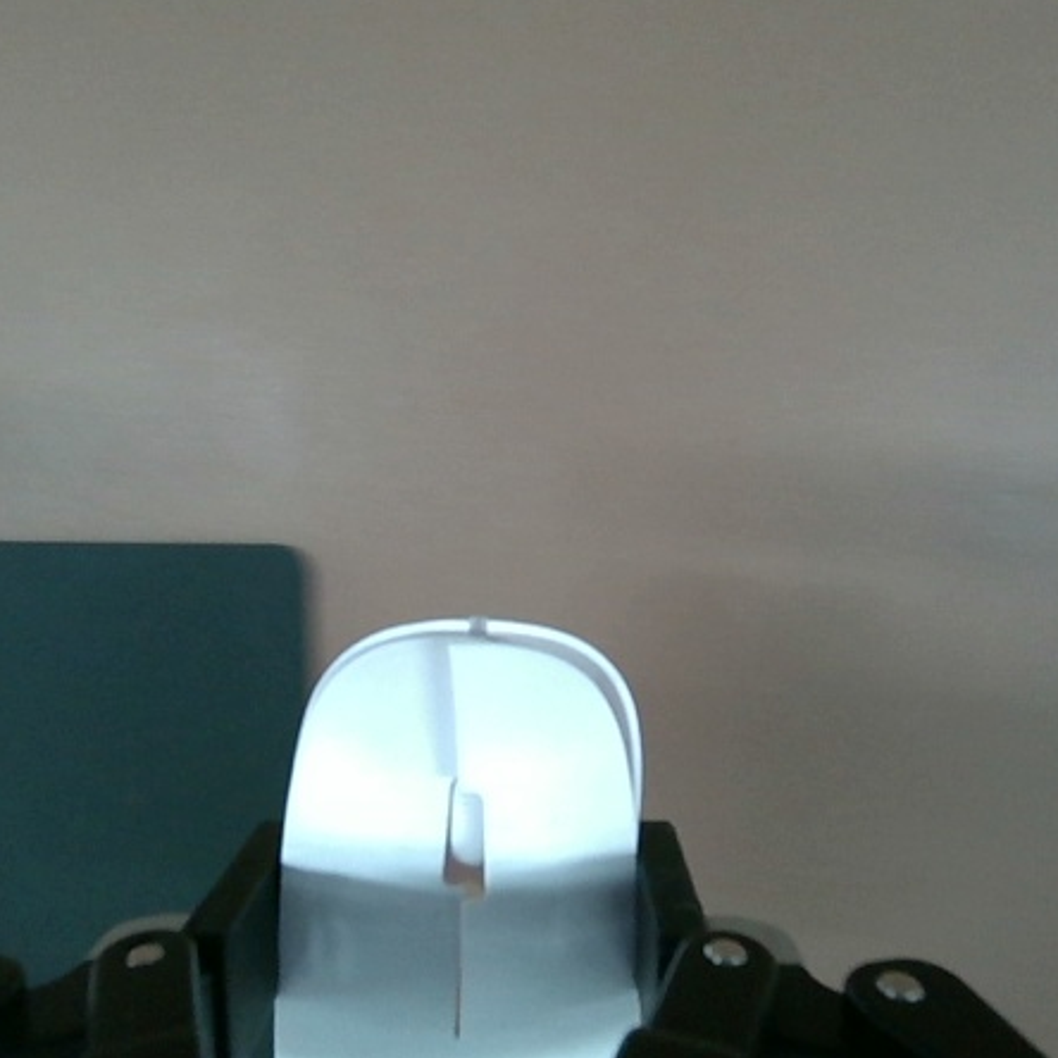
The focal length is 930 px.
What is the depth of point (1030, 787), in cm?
30.1
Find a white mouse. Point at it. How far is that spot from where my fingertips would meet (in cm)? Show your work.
Where the fingertips would meet: at (461, 898), depth ≈ 16.4 cm
White mouse: at (461, 813), depth ≈ 13.6 cm
Forward = object depth − fingertip depth = 13.6 − 16.4 = -2.8 cm
Right of the fingertips ≈ 0.2 cm
Down from the fingertips ≈ -2.3 cm
Distance = √(forward² + right² + down²) = √((-2.8)² + 0.2² + (-2.3)²) = 3.6 cm
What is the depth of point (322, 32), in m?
0.29
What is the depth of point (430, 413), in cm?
29.8
